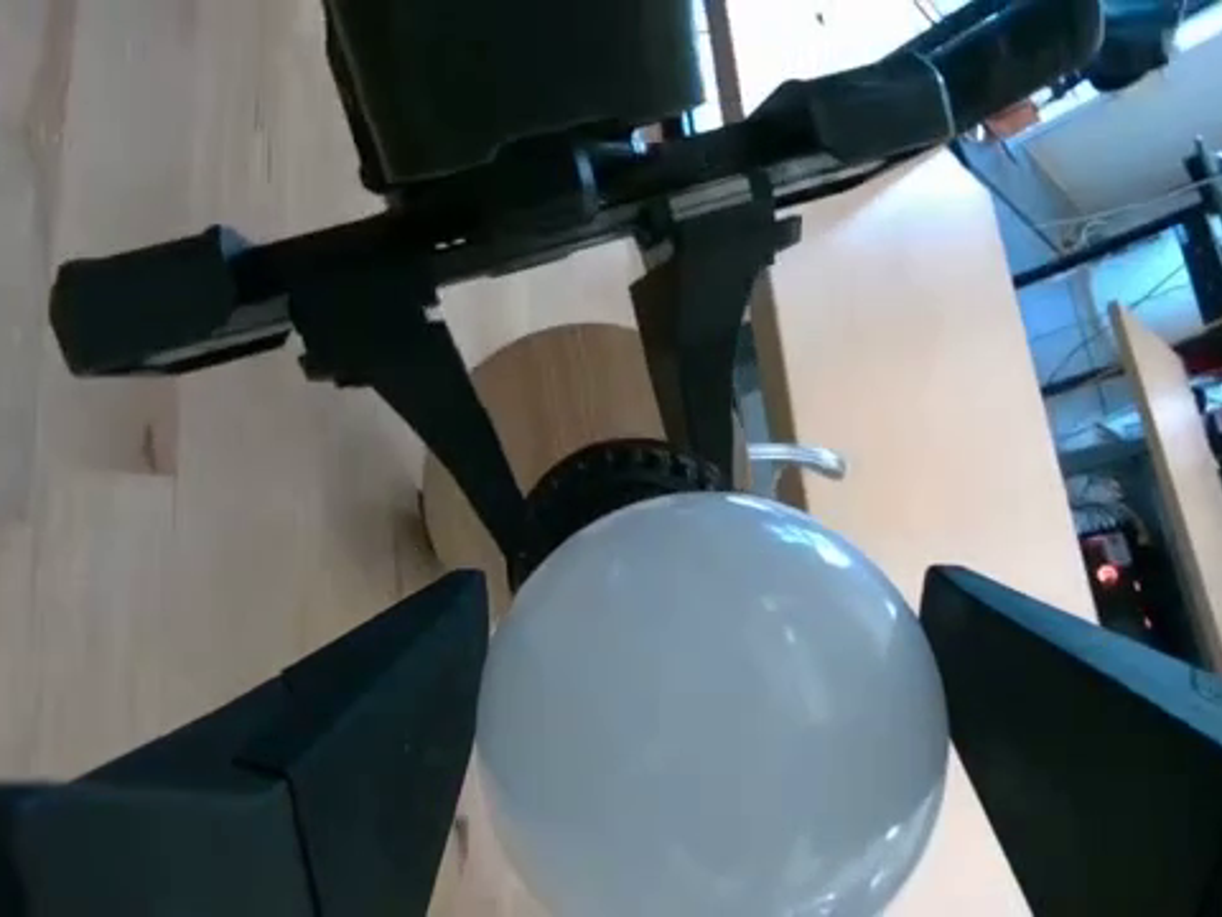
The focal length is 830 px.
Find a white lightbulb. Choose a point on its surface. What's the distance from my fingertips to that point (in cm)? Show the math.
Where the fingertips would meet: at (714, 600), depth ≈ 10.9 cm
White lightbulb: at (711, 666), depth ≈ 8.8 cm
Ahead = object depth - fingertip depth = 8.8 - 10.9 = -2.1 cm
Right of the fingertips ≈ -0.2 cm
Down from the fingertips ≈ 0.4 cm
Straight-line distance = sqrt(ahead^2 + right^2 + down^2) = sqrt((-2.1)^2 + (-0.2)^2 + 0.4^2) = 2.1 cm
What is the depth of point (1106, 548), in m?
2.900
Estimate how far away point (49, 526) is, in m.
0.260
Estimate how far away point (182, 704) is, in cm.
27.3
